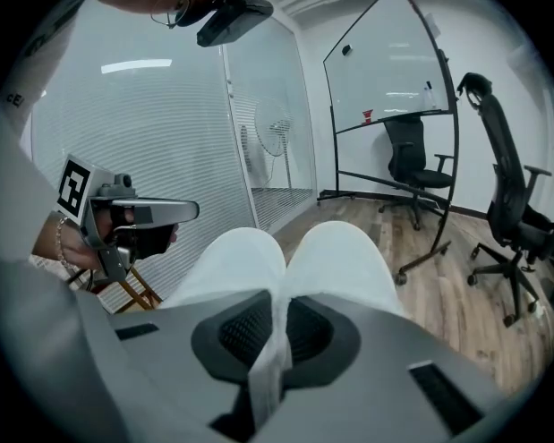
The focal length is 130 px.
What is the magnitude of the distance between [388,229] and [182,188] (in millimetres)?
1404

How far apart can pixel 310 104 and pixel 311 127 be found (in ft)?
1.021

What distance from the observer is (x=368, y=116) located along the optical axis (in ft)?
2.312

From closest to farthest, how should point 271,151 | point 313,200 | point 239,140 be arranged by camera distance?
point 239,140 < point 271,151 < point 313,200

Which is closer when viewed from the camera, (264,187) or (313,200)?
(264,187)

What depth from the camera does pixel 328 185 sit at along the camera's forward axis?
1798 millimetres

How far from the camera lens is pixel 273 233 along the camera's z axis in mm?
1133

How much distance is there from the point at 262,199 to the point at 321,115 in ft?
4.619

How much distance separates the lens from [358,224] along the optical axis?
101.7 cm

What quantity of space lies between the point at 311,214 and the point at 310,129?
981 millimetres

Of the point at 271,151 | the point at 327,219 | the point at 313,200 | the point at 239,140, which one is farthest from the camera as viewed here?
the point at 313,200

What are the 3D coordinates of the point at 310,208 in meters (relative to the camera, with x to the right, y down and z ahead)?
(0.367, -0.148, 1.460)

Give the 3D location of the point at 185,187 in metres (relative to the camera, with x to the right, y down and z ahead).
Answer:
(-0.476, -0.175, 0.616)

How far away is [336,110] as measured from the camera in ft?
3.416

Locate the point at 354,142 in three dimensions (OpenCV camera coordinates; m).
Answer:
(0.923, -0.936, 1.326)

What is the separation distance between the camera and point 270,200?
42.51 inches

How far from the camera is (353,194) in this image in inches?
60.54

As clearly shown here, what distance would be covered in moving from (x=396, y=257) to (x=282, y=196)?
3.134 feet

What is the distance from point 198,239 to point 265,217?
0.524 meters

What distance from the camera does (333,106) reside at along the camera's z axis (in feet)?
3.519

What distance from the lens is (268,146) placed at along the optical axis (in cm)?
95.5

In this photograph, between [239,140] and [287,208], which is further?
[287,208]

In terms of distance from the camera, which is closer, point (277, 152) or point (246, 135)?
point (246, 135)
